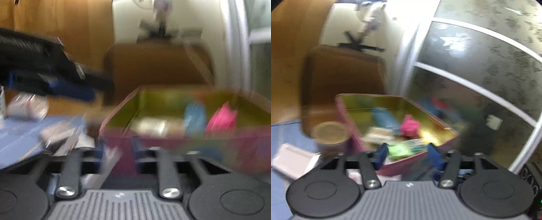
From the lens, the blue counter at x=4, y=143 is about 12.5 in away.
The vector from the blue counter at x=4, y=143 to pixel x=82, y=17 has a length of 18.0 in.
Pixel x=111, y=11 has a depth from the camera of 20.0 in.
The segment joining pixel x=205, y=28 and pixel x=111, y=11 has a length of 12.7 in.
In camera coordinates, pixel x=157, y=71 has a depth of 20.6 in.
The real-world distance between pixel x=114, y=39 and pixel x=165, y=61 is approximately 7.1 in.
The camera is separated from pixel x=162, y=29 by 20.8 in.
